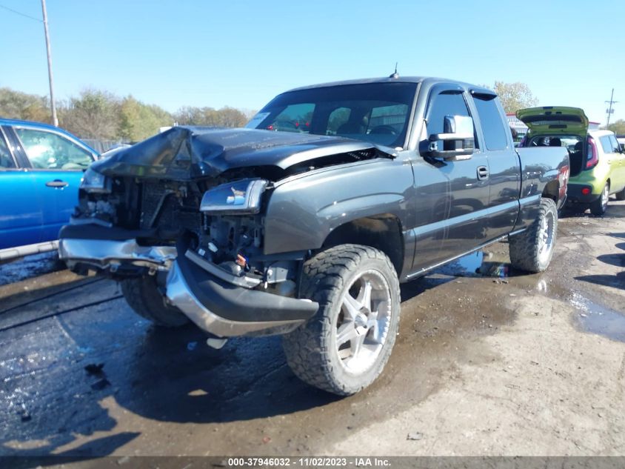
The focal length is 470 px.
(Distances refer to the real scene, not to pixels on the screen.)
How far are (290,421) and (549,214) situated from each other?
4.59 metres

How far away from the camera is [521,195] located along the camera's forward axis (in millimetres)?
4990

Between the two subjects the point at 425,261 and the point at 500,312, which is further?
the point at 500,312

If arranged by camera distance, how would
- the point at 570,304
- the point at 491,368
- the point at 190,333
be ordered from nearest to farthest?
the point at 491,368, the point at 190,333, the point at 570,304

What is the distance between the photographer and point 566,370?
3.38 metres

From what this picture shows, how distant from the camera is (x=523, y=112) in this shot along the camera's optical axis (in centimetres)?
927

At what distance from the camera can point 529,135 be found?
10.2 meters

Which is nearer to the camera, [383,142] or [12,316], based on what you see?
[383,142]

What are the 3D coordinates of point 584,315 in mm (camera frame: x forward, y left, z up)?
(4467, -2606, -773)

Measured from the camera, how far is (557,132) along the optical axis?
9.75 meters

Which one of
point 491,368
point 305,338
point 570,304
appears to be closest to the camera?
point 305,338

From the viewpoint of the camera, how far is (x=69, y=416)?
2.78 meters

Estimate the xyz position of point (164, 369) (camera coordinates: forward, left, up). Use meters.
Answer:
(3.36, 1.07, -0.97)

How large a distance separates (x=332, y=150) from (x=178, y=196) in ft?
3.43

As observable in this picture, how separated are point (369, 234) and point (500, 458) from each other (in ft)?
5.16

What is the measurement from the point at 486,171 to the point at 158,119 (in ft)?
169

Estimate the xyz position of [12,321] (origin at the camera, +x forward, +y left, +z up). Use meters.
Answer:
(4.22, 2.72, -0.78)

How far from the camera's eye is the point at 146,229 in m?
3.10

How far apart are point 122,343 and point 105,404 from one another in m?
0.93

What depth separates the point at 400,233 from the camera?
3.26 m

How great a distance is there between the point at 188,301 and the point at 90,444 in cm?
102

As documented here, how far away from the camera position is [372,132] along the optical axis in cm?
372
